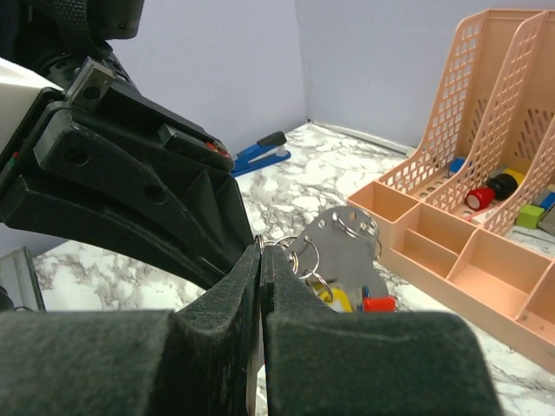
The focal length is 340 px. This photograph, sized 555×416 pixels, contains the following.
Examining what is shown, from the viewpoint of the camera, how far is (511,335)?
372 millimetres

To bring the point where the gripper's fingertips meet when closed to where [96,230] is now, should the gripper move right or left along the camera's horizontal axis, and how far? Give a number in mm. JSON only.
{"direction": "left", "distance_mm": 72}

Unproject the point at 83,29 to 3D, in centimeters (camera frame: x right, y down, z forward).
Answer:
(-10.0, -9.3, 17.3)

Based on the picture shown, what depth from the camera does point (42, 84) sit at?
126mm

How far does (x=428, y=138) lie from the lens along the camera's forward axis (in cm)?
56.4

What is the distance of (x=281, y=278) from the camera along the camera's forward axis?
3.98 inches

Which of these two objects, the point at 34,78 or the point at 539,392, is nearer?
the point at 34,78

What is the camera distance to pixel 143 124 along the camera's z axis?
6.39 inches

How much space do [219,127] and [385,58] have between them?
398mm

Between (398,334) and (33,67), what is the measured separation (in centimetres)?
21.9

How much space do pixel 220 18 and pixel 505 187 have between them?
63.4 centimetres

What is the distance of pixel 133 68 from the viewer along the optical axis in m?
0.645

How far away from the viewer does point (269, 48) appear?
2.675ft

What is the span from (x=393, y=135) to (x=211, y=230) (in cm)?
70.4

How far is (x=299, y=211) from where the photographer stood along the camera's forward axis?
627mm

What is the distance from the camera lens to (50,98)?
128 mm

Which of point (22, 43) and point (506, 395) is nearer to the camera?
point (22, 43)

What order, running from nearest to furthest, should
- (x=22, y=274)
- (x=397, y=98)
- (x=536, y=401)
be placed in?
(x=536, y=401)
(x=22, y=274)
(x=397, y=98)

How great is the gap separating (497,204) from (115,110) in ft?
1.905

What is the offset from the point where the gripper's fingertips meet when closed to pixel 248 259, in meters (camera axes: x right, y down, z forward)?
(-0.004, -0.001, -0.029)

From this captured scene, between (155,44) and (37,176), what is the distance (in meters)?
0.623

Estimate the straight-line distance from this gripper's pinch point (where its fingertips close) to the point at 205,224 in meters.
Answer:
0.040

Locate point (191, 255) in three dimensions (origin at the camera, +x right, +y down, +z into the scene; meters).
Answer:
(-0.041, 0.021, 0.161)

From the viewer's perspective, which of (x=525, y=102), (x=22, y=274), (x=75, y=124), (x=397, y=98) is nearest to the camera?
(x=75, y=124)

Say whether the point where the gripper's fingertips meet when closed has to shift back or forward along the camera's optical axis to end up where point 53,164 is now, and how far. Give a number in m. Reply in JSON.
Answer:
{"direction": "back", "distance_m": 0.028}

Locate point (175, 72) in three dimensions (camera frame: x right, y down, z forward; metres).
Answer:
(-0.213, -0.282, 0.698)

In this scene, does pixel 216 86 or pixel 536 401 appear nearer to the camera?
pixel 536 401
